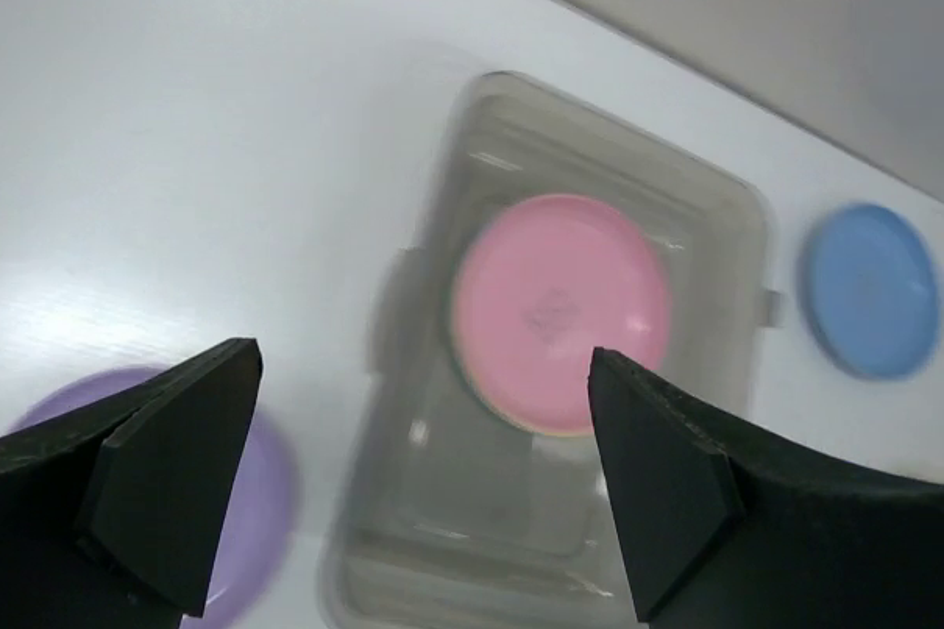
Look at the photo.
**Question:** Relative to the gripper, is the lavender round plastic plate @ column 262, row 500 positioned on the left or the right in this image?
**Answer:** left

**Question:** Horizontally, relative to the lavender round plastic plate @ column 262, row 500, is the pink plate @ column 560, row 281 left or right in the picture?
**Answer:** right

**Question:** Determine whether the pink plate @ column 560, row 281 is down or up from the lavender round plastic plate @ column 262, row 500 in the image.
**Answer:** up

